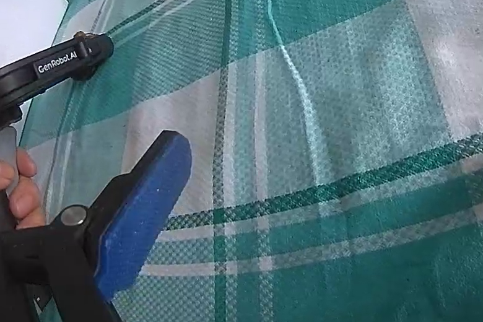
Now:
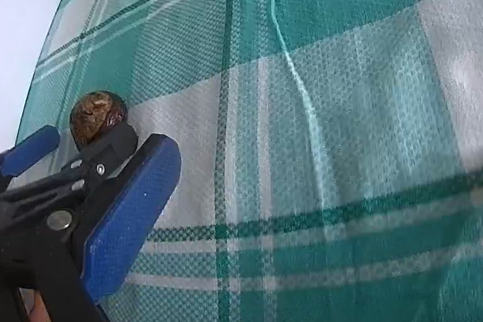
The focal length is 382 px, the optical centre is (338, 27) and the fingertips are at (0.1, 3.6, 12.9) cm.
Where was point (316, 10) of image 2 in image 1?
[309, 7]
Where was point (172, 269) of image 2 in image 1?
[170, 257]
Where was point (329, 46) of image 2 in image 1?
[323, 37]
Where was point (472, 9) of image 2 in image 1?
out of view
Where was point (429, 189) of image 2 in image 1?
[420, 159]
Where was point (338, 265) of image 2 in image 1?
[333, 240]
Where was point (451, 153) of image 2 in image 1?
[440, 125]
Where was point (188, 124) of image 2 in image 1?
[187, 118]
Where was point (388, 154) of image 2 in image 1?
[379, 129]
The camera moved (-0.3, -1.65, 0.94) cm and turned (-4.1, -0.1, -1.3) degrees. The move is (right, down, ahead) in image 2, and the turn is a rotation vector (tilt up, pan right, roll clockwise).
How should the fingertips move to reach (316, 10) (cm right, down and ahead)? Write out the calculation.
Same point in image 1: (309, 7)
Lens distortion: small
Corrected for the turn = (309, 7) rotated by (4.1, 0.1, 1.3) degrees = (310, -21)
Disparity in y = -21 − 10 = -31 px
Pixels from centre = -21 − 27 = -48 px
Depth = (focal length × move down − pixels from centre × move ahead) / disparity = (382 × (-1.65) − (-48) × 0.94) / (-31) = (-630.3 − (-45.12)) / (-31) = -585.18 / (-31) = 18.9 cm
Right of the camera = (x − centre x) × depth / focal length = (316 − 338) × 18.9 / 382 = -1.1 cm
Down from the camera = (y − centre y) × depth / focal length = (10 − 27) × 18.9 / 382 = -0.8 cm
From the fingertips = (right, down, depth) − fingertips = (-1.1, -0.8, 18.9) − (0.1, 3.6, 12.9) = (-1.2, -4.4, 6.0) cm
Would the fingertips close on that exact spot? no
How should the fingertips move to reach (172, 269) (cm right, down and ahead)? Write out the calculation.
Same point in image 1: (170, 257)
Lens distortion: too large to triangulate
Depth by eye ≈ 13.0 cm
Right of the camera ≈ -7.3 cm
Down from the camera ≈ 10.6 cm
From the fingertips = (right, down, depth) − fingertips = (-7.3, 10.6, 13.0) − (0.1, 3.6, 12.9) = (-7.4, 7.0, 0.1) cm
Would the fingertips close on that exact spot? no
